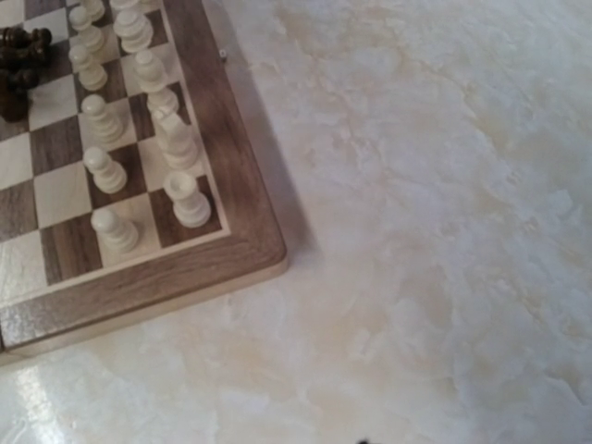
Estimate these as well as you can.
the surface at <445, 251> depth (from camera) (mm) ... 240
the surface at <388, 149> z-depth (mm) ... 261
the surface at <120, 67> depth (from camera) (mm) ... 255
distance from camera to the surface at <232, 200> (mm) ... 225
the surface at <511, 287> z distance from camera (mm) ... 232
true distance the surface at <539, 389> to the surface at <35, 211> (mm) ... 271
